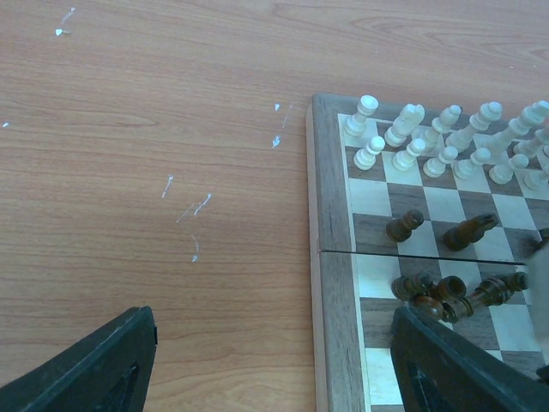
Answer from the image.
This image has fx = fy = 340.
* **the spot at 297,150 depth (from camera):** 0.29 m
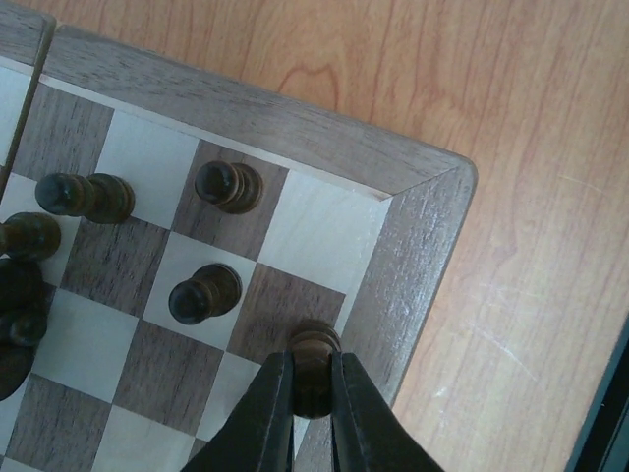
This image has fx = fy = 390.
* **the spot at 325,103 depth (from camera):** 0.14 m
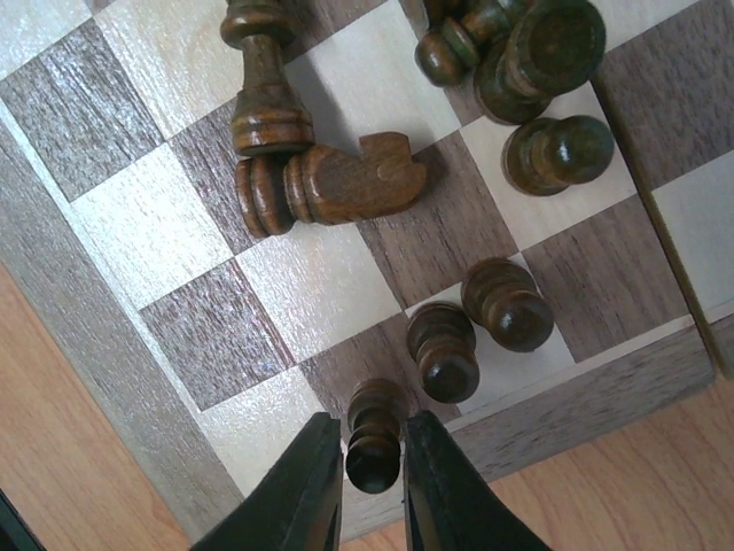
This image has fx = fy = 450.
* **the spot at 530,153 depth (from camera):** 0.08 m
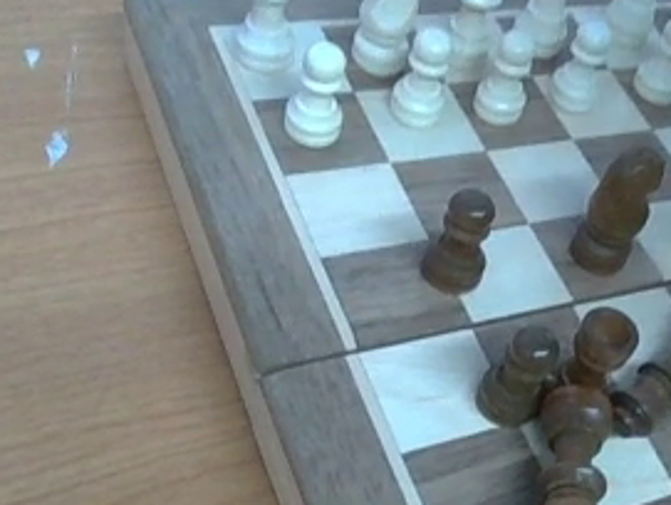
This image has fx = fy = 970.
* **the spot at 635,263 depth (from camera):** 0.27 m
